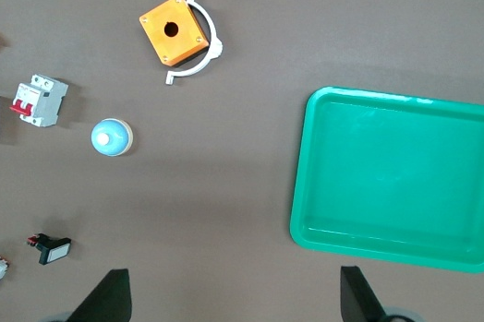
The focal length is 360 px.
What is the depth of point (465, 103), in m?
0.540
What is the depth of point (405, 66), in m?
0.567
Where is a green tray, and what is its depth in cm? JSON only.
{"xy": [405, 179], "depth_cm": 58.4}
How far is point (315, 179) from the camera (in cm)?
59.4
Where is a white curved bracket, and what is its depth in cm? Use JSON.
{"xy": [214, 50], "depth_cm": 56.9}
